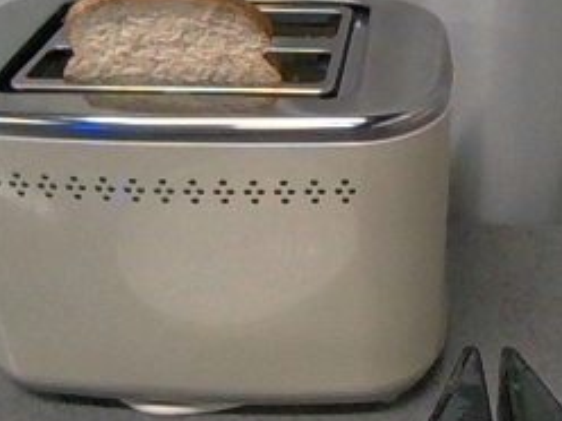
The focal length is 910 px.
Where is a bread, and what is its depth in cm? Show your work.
Pixel: (141, 32)
Endpoints: (66, 31), (270, 31)
Size in pixels = 270 - 66 = 204 px
True size ~ 9.2 cm
Distance = focal length * true size / size in pixels = 910 * 9.2 / 204 = 41.0 cm
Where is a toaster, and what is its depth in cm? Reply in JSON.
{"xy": [175, 247], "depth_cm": 41.9}
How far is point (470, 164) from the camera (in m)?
0.631
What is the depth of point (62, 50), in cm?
45.0
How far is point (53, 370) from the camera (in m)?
0.468
